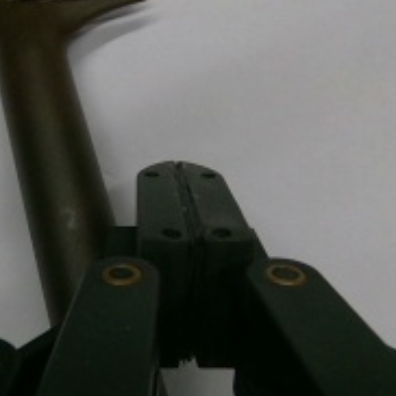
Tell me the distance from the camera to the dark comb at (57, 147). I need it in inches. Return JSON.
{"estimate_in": 3.7}
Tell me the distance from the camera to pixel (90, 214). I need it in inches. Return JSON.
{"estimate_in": 3.6}
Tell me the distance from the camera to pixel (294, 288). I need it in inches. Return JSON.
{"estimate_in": 2.8}
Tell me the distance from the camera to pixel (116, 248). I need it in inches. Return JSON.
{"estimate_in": 3.3}
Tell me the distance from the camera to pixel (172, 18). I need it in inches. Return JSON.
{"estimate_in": 5.4}
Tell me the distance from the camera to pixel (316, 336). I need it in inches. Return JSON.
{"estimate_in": 2.4}
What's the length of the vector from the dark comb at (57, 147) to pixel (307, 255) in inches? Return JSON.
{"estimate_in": 2.5}
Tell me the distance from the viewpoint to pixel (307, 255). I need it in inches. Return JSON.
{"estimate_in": 4.6}
